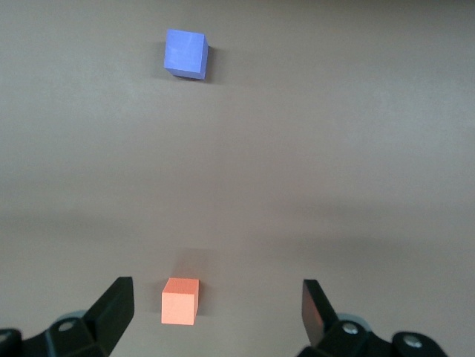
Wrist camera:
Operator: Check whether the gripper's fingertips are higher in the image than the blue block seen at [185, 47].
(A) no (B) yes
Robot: A
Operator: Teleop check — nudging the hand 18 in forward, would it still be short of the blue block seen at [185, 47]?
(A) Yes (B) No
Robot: B
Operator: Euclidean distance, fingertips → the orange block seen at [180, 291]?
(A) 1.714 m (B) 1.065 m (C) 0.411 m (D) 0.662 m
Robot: C
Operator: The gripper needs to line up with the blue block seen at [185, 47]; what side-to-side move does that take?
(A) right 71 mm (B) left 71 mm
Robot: B
